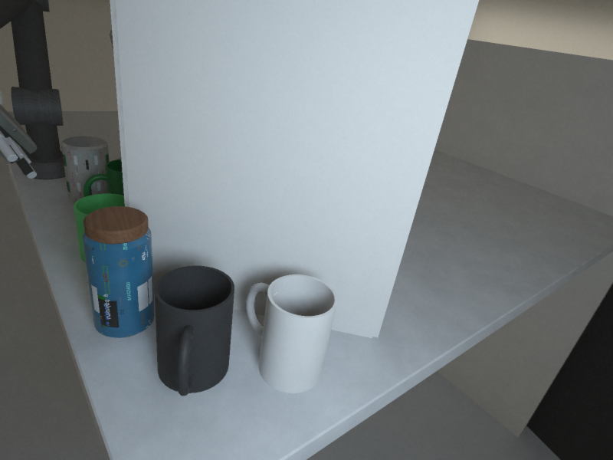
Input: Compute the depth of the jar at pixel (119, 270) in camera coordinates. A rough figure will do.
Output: about 42 centimeters
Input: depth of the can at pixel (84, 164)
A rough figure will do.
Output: about 70 centimeters
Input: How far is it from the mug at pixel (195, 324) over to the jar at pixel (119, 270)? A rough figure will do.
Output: about 11 centimeters
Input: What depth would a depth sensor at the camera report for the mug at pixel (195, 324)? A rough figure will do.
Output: about 37 centimeters
